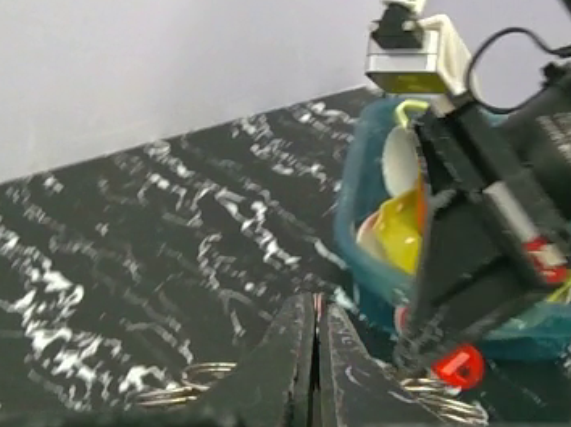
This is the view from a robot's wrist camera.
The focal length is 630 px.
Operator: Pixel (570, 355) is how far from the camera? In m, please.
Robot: 0.522 m.
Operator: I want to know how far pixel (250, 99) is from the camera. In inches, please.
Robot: 33.6 in.
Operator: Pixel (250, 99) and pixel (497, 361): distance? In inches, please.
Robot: 19.4 in.
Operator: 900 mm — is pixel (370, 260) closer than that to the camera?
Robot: Yes.
